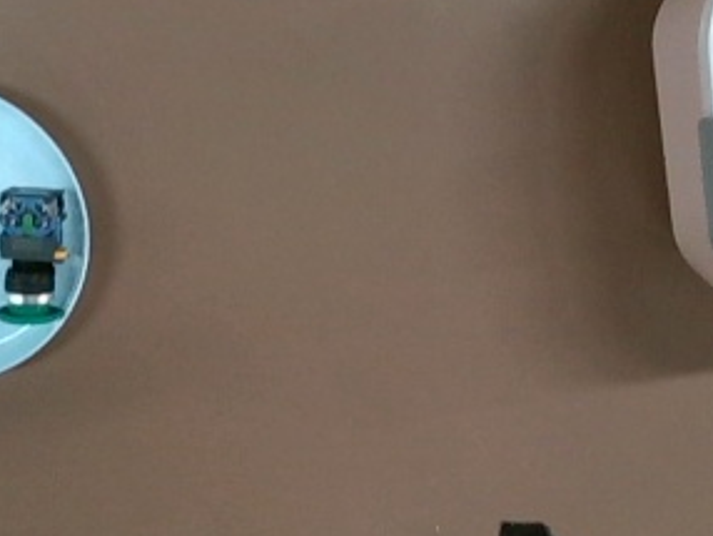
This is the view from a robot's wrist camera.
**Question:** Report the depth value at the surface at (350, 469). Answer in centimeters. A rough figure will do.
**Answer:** 64 centimeters

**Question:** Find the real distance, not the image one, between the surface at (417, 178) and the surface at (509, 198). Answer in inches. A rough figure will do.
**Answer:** 2 inches

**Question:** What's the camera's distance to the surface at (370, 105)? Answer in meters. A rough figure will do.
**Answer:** 0.58 meters

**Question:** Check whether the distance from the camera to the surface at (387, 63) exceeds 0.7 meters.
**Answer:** No

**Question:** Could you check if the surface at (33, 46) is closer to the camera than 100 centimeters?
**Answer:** Yes

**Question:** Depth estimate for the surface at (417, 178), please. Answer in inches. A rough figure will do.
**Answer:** 23 inches

